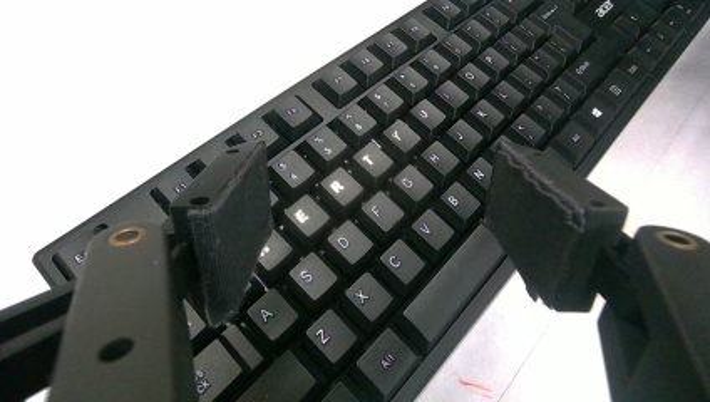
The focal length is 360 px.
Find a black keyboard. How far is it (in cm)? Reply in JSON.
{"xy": [533, 72], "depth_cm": 19.0}
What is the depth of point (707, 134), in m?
0.21
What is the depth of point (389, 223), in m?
0.14
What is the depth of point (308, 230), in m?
0.14
